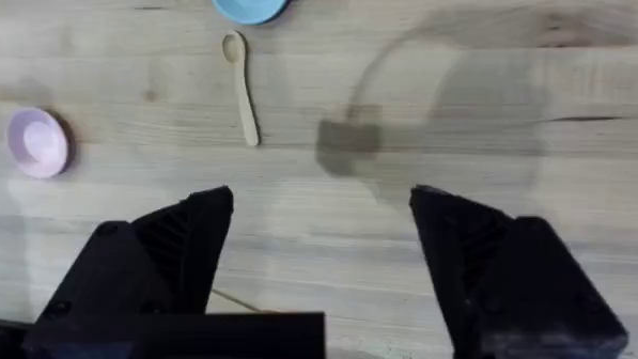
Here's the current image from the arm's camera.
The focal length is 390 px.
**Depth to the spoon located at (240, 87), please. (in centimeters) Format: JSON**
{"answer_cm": 37.5}

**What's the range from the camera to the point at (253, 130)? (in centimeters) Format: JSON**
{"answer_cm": 38.4}

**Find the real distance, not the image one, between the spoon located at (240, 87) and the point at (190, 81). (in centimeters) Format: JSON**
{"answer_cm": 5.5}

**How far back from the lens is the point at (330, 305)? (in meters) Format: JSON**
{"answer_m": 0.420}

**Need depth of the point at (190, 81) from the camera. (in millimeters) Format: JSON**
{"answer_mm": 388}

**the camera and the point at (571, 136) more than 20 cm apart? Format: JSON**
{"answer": true}

